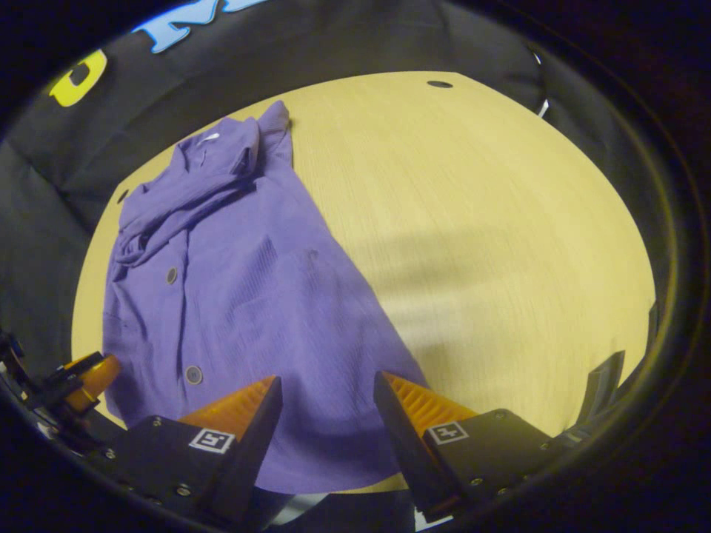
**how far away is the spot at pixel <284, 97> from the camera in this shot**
About 409 millimeters.

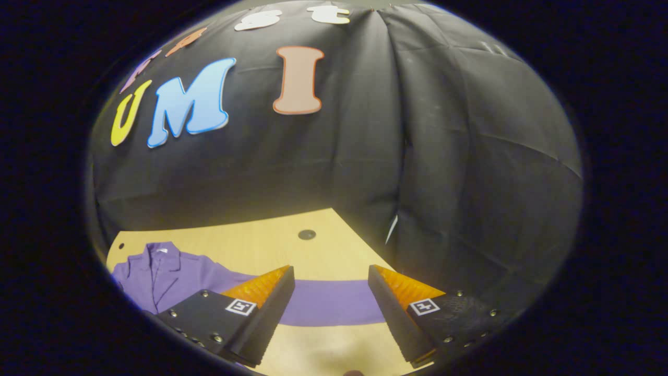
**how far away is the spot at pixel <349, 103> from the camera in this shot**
About 567 millimeters.

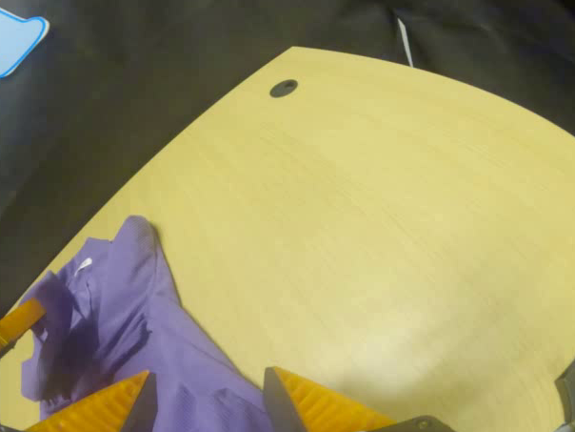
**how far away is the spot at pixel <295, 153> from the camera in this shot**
About 409 millimeters.

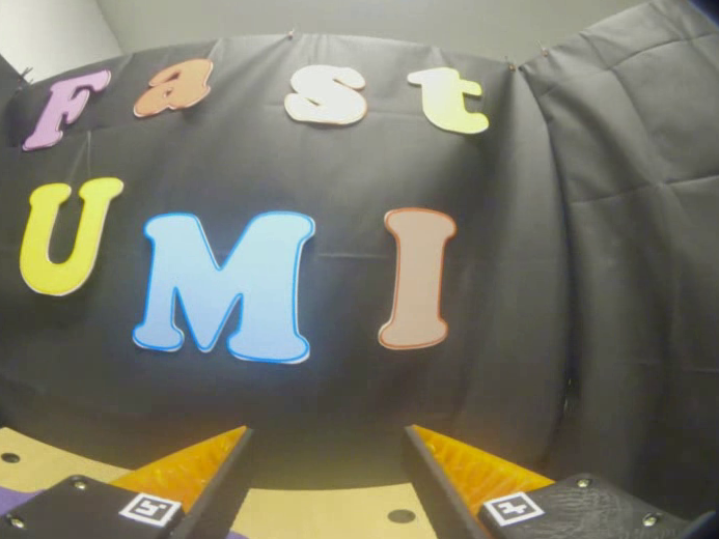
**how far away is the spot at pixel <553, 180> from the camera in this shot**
About 803 millimeters.

